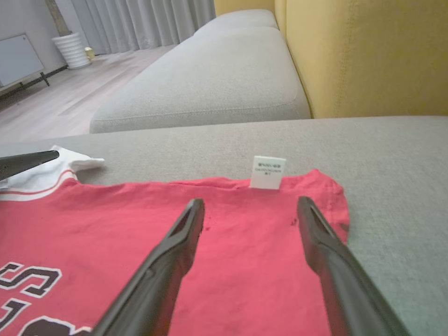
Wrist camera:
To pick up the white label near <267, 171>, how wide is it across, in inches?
1 inch.
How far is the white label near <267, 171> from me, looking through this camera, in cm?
19 centimetres.
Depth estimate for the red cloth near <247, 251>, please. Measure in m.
0.18 metres.
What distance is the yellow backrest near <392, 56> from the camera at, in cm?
38 centimetres.
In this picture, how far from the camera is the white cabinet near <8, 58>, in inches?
74 inches.
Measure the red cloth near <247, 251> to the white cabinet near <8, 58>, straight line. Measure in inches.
115 inches.
